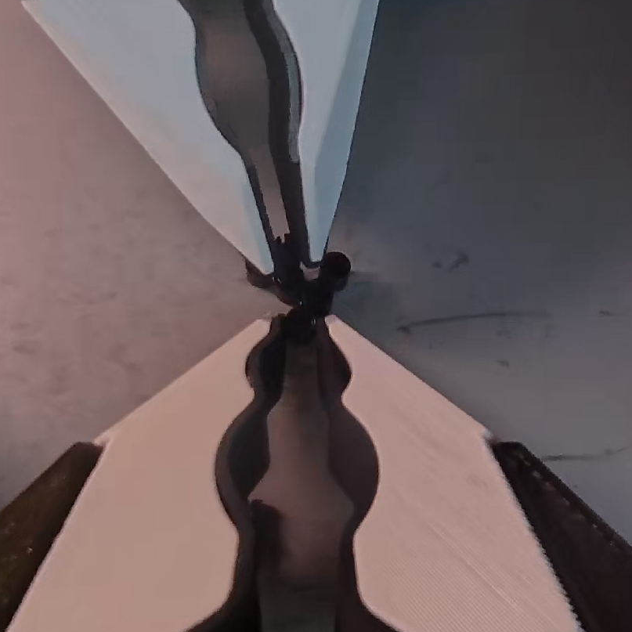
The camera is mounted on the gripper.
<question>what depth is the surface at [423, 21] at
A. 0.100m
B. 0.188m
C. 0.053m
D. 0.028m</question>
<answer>B.</answer>
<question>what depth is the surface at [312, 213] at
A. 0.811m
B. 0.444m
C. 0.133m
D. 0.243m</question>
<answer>C.</answer>
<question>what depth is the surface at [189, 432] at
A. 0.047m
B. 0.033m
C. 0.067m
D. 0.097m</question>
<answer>D.</answer>
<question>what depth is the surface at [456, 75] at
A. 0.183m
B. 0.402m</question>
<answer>A.</answer>
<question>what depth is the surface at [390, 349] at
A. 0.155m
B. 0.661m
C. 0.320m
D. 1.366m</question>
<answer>A.</answer>
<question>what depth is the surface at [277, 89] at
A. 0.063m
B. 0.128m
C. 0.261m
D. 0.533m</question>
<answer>B.</answer>
